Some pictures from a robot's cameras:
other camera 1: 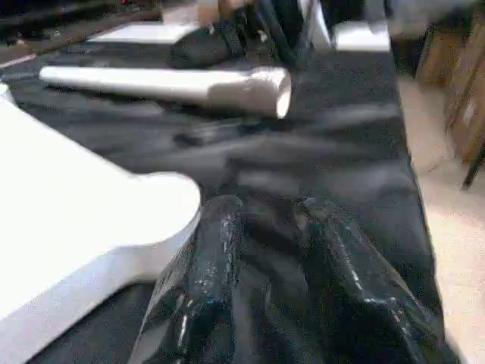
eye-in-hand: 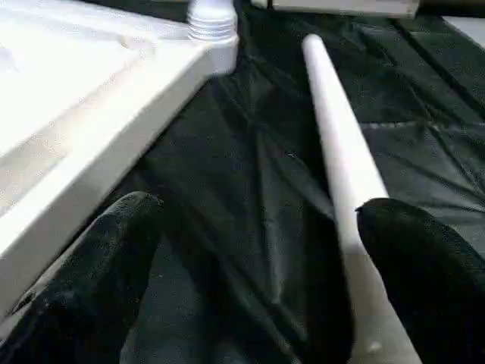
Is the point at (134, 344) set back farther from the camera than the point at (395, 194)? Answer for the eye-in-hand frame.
No

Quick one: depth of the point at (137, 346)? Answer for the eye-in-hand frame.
15.4 cm

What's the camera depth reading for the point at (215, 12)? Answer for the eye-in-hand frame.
32.6 cm

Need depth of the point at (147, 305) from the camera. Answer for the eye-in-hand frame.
16.8 cm

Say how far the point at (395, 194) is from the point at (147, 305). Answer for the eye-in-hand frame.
20.2 cm

